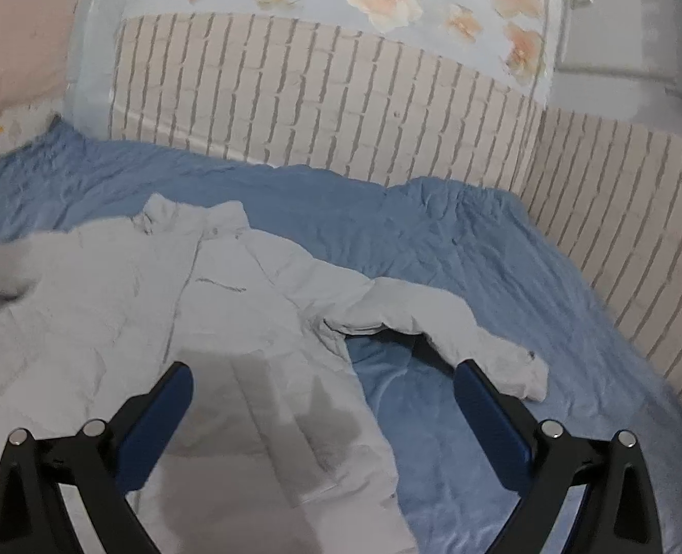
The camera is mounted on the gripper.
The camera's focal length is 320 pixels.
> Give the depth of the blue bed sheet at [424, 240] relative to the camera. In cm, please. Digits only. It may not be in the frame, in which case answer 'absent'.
83.0
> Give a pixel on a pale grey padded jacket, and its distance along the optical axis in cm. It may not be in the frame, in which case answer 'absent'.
[157, 322], 32.7 cm
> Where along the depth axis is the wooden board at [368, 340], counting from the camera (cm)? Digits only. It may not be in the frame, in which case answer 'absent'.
absent
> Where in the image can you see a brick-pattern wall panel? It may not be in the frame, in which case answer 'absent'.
[321, 97]
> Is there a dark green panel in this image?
no
